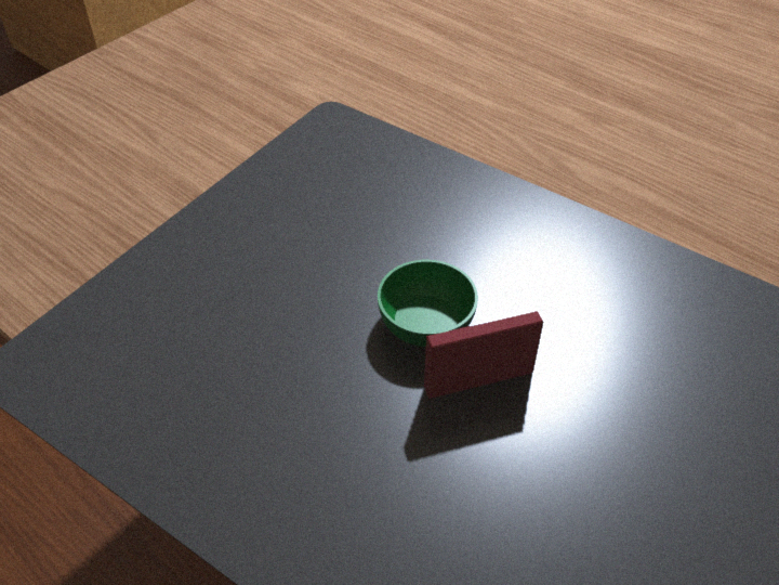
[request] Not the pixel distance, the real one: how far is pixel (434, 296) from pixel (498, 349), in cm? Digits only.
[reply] 8.9
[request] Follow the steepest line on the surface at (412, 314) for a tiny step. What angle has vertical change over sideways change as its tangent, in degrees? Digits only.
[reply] 0
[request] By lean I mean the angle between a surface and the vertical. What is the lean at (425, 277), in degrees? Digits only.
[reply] 21
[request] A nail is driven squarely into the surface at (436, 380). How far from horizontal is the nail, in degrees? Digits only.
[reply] 0
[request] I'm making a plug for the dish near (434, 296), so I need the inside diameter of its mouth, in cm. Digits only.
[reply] 6.3
